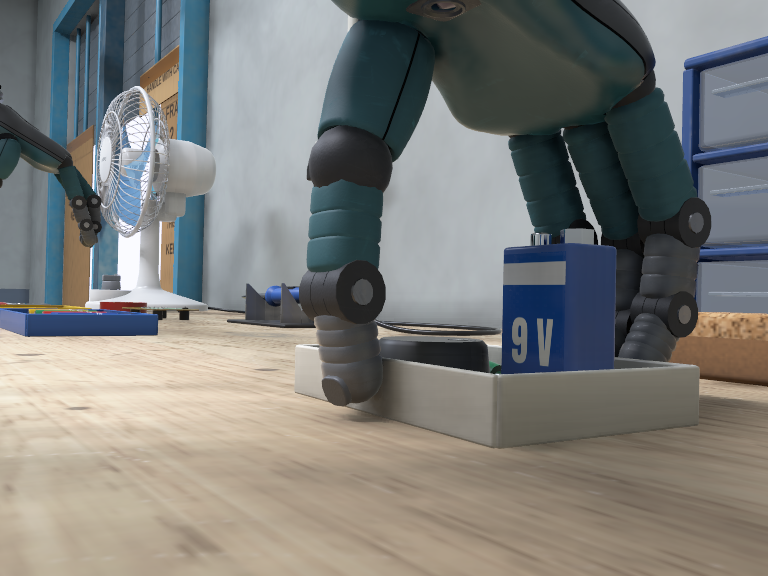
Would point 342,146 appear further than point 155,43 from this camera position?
No

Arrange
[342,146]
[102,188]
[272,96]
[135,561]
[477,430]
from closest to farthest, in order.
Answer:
1. [135,561]
2. [477,430]
3. [342,146]
4. [102,188]
5. [272,96]

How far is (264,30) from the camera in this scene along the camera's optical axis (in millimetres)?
1444

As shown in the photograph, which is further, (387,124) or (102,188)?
(102,188)

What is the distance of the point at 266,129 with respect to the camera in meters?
1.424

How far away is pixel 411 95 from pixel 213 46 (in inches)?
63.14

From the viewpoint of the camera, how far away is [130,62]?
7.866 feet

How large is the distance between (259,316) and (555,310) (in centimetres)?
69.3

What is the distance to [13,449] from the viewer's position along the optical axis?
146mm

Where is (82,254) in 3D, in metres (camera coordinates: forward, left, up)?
(2.718, 1.120, 0.124)

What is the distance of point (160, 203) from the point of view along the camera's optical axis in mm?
1324

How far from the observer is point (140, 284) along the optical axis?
1.308 meters

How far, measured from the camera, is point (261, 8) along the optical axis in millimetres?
1459

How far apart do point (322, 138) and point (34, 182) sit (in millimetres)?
3876

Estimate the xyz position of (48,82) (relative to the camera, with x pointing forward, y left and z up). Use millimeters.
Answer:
(3389, 1555, 952)

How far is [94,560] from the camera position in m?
0.087

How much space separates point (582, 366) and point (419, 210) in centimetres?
84.1

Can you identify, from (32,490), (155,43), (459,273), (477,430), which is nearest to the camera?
(32,490)

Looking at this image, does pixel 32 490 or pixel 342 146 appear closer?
pixel 32 490

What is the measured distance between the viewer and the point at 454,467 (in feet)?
0.458

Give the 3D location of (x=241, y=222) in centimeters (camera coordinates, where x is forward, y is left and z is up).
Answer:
(151.1, 29.4, 13.5)

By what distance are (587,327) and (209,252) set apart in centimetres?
154.4

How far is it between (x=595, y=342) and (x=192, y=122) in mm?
1617
